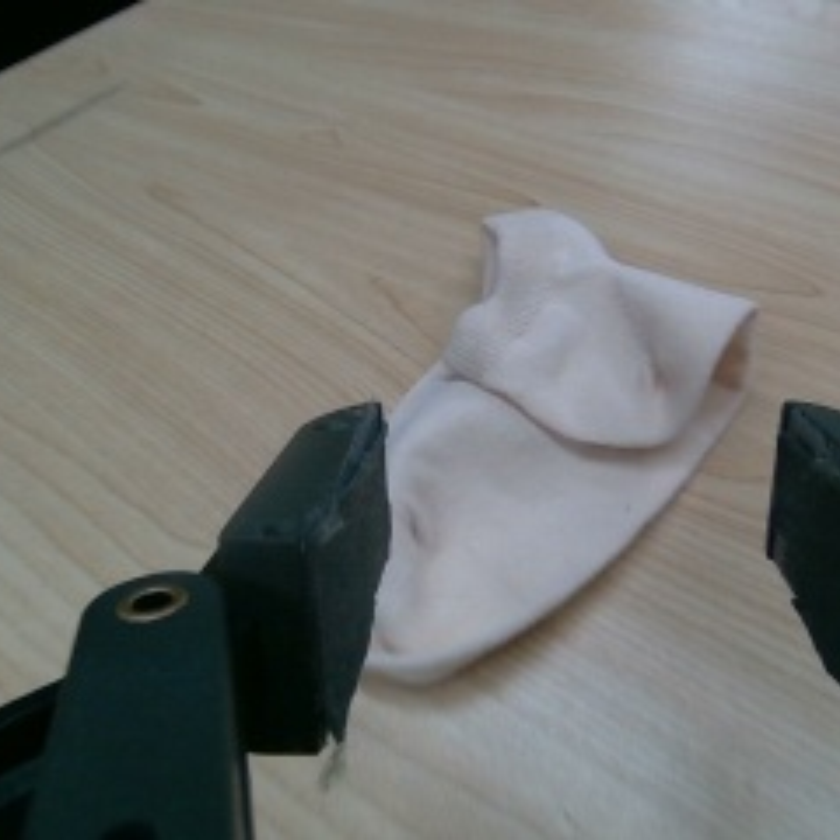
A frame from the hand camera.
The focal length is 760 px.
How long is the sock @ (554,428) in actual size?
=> 11.1 centimeters
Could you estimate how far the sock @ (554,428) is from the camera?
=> 19.3 centimeters
